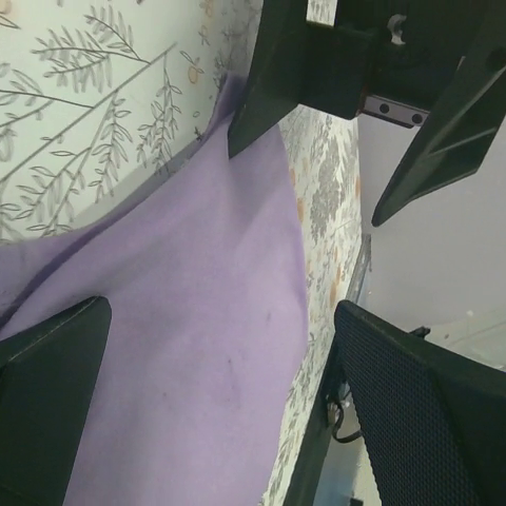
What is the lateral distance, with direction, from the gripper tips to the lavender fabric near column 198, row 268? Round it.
1 cm left.
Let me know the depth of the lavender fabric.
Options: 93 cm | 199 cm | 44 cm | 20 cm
20 cm
